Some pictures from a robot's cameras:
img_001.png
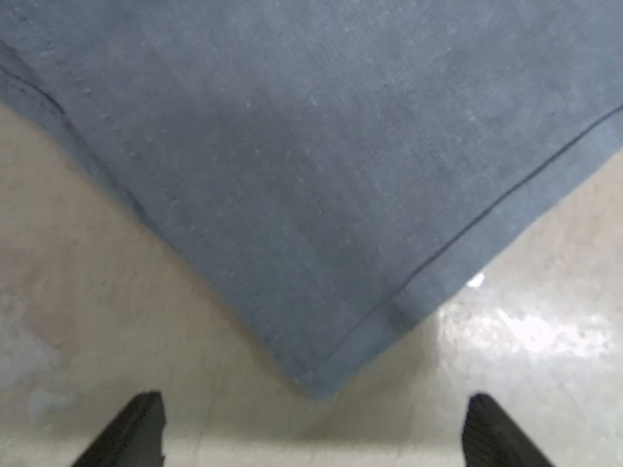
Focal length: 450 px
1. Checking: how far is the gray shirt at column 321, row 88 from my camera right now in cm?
9.2 cm from the camera.
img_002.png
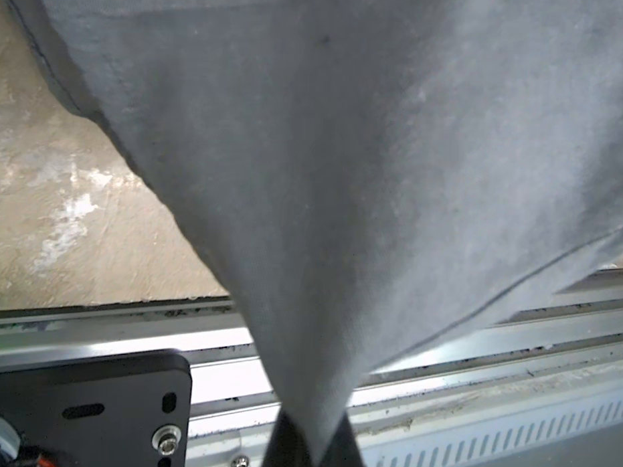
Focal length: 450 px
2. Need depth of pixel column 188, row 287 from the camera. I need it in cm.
The camera is 20.4 cm from pixel column 188, row 287.
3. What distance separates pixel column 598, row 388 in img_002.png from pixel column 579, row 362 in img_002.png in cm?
About 3.9 cm apart.
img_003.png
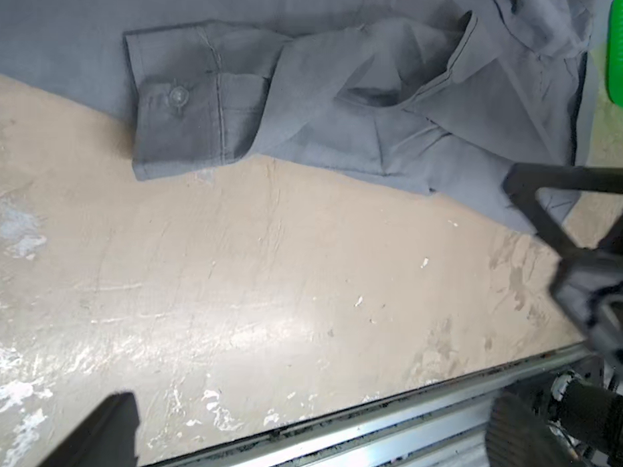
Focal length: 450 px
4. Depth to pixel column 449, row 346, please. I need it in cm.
The camera is 45.9 cm from pixel column 449, row 346.
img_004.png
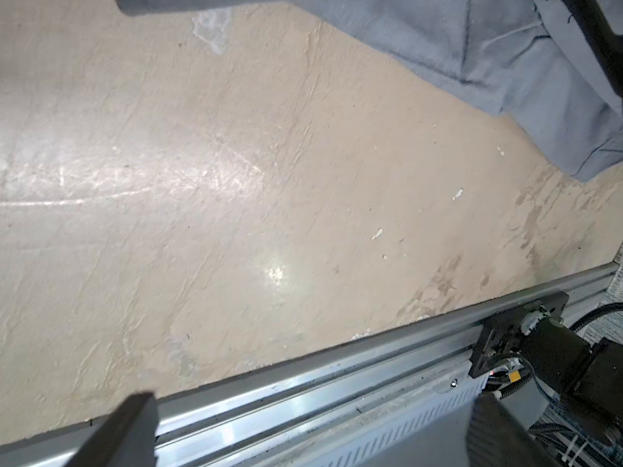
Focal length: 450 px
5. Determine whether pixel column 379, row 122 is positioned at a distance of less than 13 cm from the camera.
no
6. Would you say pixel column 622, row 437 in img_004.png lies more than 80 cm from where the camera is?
no
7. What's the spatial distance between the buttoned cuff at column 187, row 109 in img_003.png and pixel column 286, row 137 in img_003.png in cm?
It's about 7.0 cm.
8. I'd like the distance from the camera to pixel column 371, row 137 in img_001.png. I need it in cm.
Pixel column 371, row 137 in img_001.png sits about 9.6 cm away.
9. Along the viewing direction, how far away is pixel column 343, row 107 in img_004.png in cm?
About 22.2 cm from the camera.
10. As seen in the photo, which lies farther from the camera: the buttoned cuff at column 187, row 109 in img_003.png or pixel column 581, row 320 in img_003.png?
My answer is the buttoned cuff at column 187, row 109 in img_003.png.
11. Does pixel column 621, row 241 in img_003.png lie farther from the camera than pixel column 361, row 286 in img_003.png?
no
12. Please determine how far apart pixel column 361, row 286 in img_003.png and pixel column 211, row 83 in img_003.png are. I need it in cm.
Around 19.7 cm.
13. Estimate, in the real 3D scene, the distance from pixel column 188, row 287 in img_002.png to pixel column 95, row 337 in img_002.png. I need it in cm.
approx 4.2 cm
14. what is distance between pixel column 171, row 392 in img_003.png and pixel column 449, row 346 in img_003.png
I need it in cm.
I get 27.0 cm.
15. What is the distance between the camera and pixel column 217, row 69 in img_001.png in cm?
The camera is 9.1 cm from pixel column 217, row 69 in img_001.png.
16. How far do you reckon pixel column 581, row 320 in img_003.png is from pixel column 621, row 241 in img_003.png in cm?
Around 9.8 cm.
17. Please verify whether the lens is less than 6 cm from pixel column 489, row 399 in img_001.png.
no
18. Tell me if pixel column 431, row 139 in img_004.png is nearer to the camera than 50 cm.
yes
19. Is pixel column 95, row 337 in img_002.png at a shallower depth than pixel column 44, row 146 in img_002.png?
no
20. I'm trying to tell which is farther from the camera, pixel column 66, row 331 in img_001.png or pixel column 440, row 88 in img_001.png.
I think pixel column 66, row 331 in img_001.png.
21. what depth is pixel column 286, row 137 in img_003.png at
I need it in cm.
Depth: 30.8 cm.
